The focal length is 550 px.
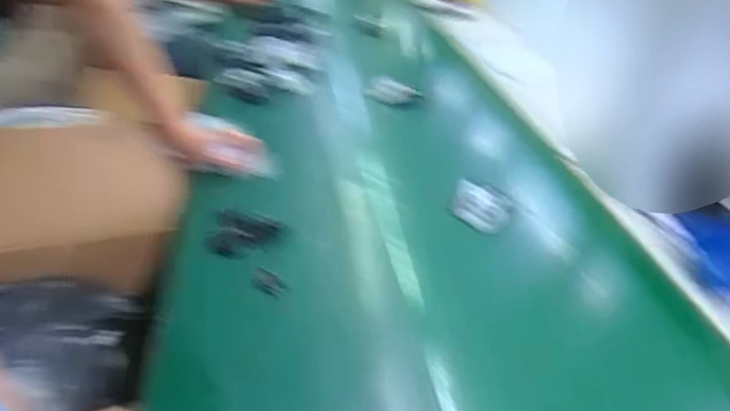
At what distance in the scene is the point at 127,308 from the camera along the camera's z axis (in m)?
0.90

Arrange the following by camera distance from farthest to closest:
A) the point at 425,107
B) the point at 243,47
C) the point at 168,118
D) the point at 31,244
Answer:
the point at 243,47, the point at 425,107, the point at 168,118, the point at 31,244

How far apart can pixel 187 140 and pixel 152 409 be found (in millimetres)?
533

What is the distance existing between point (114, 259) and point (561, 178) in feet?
2.71

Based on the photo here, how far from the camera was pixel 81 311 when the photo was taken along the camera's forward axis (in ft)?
2.88

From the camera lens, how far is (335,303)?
69.9cm

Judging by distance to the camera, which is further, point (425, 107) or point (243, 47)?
point (243, 47)

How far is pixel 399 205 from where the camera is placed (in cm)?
89.1

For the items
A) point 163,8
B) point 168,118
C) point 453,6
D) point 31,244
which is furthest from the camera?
point 453,6

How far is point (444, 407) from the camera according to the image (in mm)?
548

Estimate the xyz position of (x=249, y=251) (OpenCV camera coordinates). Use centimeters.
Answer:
(-15.6, 6.2, 74.6)

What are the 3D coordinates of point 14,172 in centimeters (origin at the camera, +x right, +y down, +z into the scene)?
(-53.8, -4.9, 85.7)

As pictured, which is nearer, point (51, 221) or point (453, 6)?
point (51, 221)

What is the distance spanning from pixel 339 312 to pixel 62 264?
0.52m

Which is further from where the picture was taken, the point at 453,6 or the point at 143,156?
the point at 453,6

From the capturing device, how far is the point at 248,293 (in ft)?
2.24

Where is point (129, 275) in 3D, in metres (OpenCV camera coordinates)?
(-0.427, 0.127, 1.002)

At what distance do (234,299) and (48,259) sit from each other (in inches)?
16.19

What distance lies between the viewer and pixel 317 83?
1326 millimetres

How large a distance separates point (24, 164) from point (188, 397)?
527 mm

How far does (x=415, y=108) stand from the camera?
1.25 metres

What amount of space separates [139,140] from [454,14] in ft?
4.71

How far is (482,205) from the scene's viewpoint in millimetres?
850
